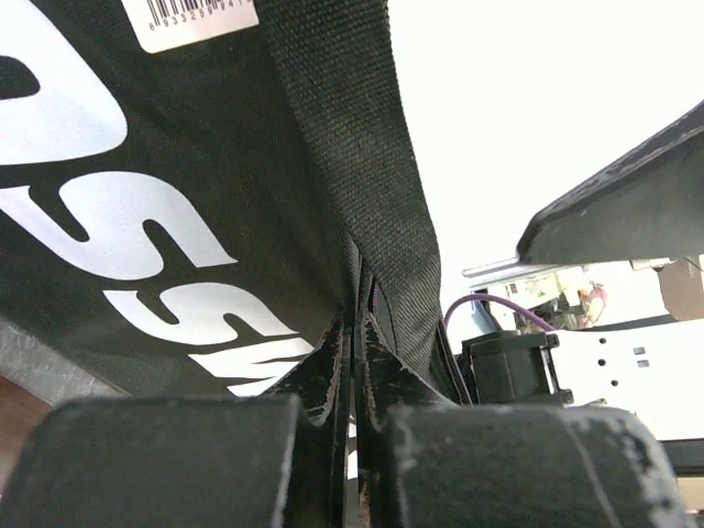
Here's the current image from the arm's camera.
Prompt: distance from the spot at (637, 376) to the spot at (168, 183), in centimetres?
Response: 36.2 centimetres

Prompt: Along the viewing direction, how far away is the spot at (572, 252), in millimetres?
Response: I'd estimate 99 millimetres.

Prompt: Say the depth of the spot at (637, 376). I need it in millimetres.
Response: I'd estimate 336 millimetres.

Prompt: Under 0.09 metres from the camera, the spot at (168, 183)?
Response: no

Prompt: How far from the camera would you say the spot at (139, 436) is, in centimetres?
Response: Roughly 3.3 centimetres from the viewpoint.

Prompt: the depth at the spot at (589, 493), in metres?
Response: Looks like 0.030 metres.

